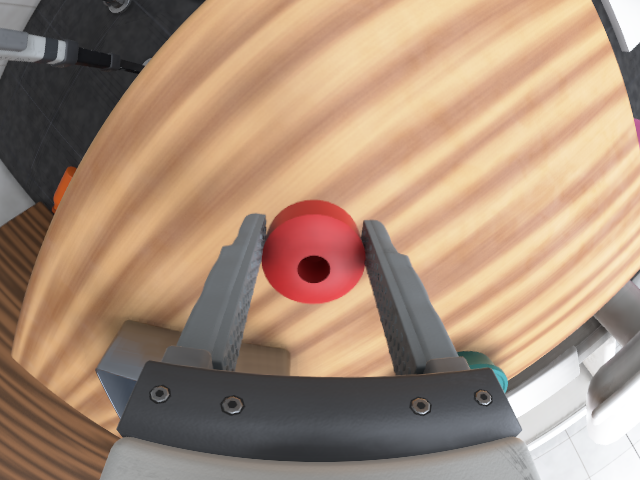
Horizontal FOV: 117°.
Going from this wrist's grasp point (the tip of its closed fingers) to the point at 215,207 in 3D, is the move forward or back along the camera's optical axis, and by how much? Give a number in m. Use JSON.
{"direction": "forward", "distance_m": 0.081}

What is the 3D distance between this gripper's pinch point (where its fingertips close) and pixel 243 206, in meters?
0.104

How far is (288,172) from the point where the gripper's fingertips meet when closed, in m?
0.088

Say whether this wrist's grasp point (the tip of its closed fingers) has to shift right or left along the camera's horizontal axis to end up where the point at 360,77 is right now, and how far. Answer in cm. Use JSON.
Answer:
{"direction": "right", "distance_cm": 3.3}

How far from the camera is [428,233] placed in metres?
0.268

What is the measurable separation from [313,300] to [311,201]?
5.1cm

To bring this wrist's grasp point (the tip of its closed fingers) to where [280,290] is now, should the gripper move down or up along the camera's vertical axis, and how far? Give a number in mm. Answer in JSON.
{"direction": "down", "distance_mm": 31}

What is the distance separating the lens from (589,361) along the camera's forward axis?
111.3 cm

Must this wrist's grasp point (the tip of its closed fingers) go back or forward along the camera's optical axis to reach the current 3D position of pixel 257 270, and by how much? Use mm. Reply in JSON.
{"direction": "back", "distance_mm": 33}

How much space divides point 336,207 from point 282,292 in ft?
0.170

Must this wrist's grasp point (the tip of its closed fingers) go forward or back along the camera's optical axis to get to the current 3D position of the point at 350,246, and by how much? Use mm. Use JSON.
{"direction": "back", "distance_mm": 22}

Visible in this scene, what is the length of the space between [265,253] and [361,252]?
4.7 cm

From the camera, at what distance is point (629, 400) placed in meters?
0.394

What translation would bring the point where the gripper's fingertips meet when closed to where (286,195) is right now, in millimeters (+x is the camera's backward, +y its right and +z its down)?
(-79, -24, -31)

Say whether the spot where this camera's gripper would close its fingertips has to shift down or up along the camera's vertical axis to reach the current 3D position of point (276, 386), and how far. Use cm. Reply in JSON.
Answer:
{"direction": "down", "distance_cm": 3.4}

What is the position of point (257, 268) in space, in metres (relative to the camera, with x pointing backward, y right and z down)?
(-0.137, -0.028, 0.013)

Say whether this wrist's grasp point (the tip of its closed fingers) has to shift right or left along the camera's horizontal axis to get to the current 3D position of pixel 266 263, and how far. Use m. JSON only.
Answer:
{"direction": "left", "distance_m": 0.023}

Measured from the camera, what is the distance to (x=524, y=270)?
0.293 metres

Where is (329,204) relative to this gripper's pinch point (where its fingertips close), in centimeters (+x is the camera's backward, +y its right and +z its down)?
(1.0, 0.8, -1.3)

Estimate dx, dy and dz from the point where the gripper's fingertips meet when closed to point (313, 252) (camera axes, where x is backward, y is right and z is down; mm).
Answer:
(24, 0, 11)
